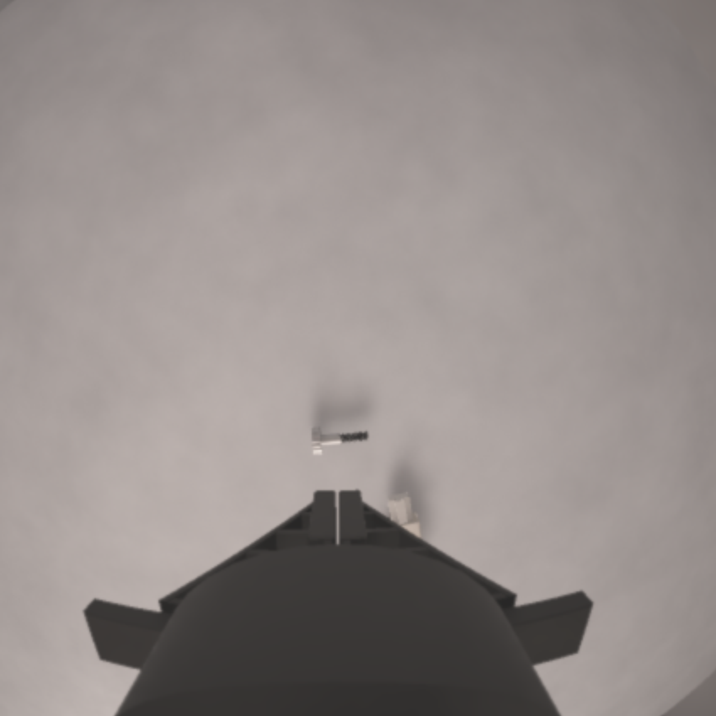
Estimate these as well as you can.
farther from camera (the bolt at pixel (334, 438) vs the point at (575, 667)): the point at (575, 667)
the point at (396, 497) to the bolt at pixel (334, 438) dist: 2 inches
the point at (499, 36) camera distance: 8 inches
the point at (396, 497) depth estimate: 9 inches
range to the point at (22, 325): 8 inches
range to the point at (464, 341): 9 inches
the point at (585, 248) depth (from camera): 9 inches
